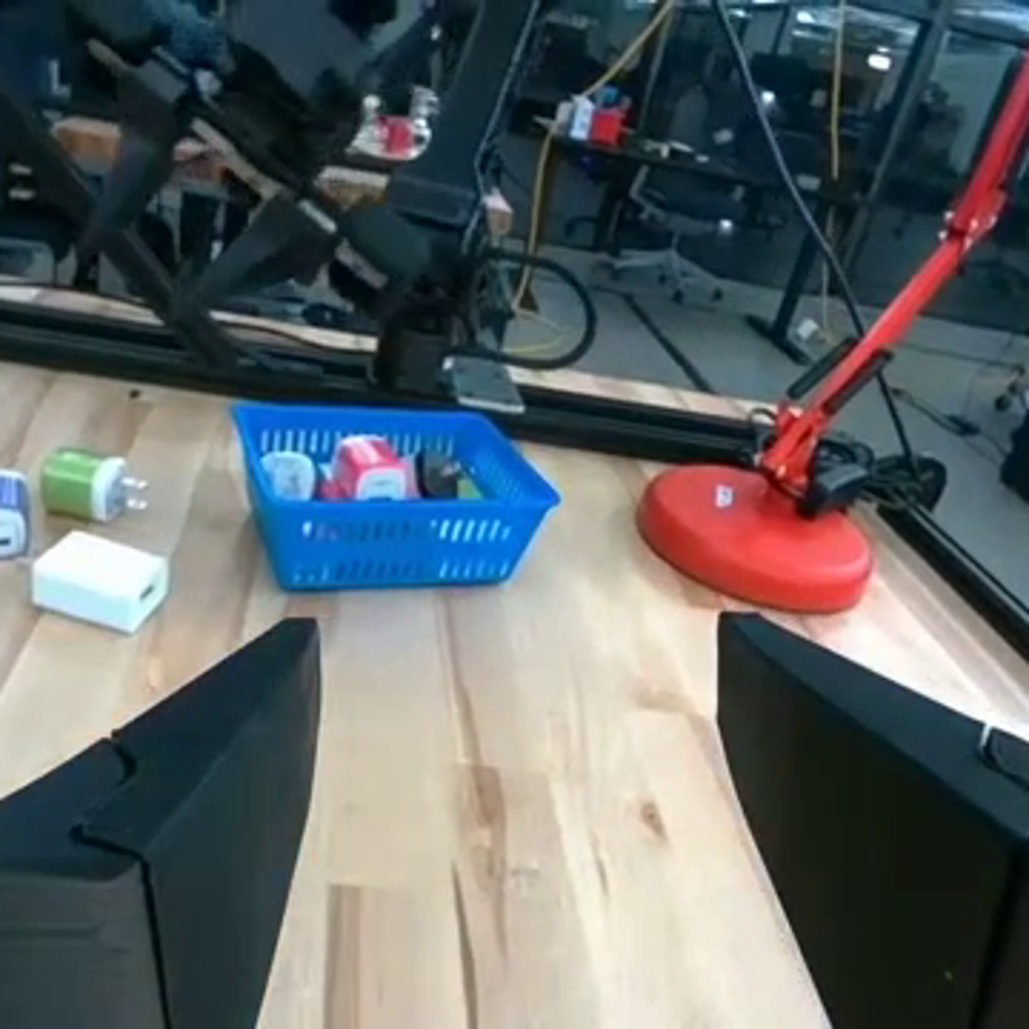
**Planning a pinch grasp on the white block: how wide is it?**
4 centimetres

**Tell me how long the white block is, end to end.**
6 centimetres

